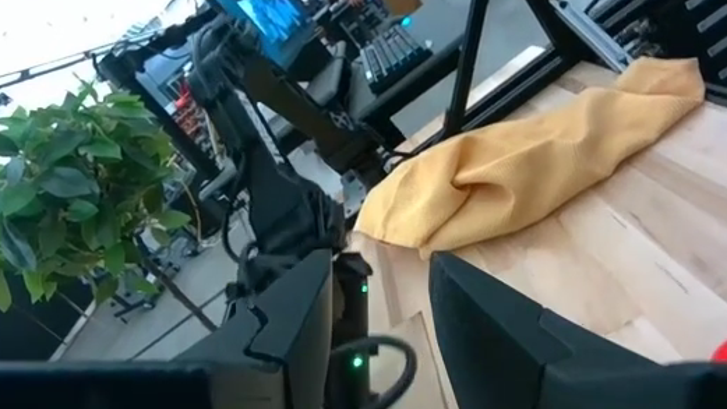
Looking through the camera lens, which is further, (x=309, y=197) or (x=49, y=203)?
(x=309, y=197)

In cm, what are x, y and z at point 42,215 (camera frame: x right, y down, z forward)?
(-14.3, 0.5, 19.3)

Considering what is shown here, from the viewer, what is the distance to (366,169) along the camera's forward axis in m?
0.78

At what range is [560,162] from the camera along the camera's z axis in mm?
568

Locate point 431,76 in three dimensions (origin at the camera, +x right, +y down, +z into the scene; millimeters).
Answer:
(175, -332, 1169)

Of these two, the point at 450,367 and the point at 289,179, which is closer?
the point at 450,367

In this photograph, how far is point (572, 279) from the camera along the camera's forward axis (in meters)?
0.49

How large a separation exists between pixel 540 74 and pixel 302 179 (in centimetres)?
53.1

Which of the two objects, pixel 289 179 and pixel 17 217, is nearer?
pixel 17 217

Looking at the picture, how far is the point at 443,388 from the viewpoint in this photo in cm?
48.8

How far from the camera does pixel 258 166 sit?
1.436ft

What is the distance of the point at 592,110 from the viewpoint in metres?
0.56

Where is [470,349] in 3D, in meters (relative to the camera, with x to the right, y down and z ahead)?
(0.019, 0.026, 0.082)

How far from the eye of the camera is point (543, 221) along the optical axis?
0.59m

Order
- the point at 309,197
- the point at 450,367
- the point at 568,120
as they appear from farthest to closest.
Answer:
1. the point at 568,120
2. the point at 309,197
3. the point at 450,367

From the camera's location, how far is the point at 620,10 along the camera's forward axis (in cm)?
71.7

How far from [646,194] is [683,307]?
0.16m

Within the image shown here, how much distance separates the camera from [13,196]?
0.18 meters

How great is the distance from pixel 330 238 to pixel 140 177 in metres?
0.22

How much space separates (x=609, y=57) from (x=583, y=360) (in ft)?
2.52

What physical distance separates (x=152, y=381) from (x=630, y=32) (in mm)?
875

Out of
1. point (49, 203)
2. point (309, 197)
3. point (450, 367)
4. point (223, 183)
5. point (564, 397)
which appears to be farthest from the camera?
point (223, 183)

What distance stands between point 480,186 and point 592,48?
12.51 inches
